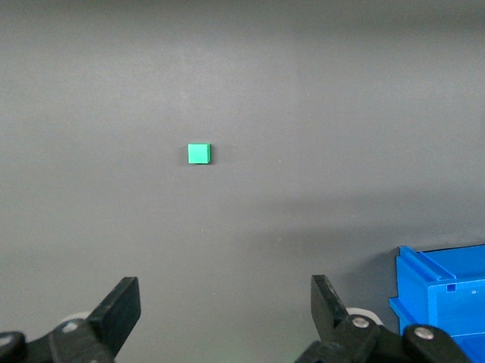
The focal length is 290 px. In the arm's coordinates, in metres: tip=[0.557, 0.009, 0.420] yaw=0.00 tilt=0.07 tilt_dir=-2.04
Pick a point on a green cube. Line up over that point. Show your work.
Green cube: pixel (199, 151)
Where the gripper would land: (247, 182)
Error right in the picture ≈ -0.088 m
Error up in the picture ≈ 0.065 m
Picture right, in the arm's axes = (cos(yaw), sin(yaw)) = (cos(0.00), sin(0.00)) = (1.000, 0.000)
Picture up, in the arm's axes = (-sin(yaw), cos(yaw)) = (0.000, 1.000)
Move = error right × picture right + error up × picture up = -0.088 × (1.000, 0.000) + 0.065 × (0.000, 1.000) = (-0.088, 0.065) m
New position = tip + move = (0.557, 0.009) + (-0.088, 0.065) = (0.469, 0.074) m
Distance to move = √((-0.088)² + 0.065²) = 0.109 m
Lined up before the move (within 0.02 m)? 0.109 ≥ 0.02, so no
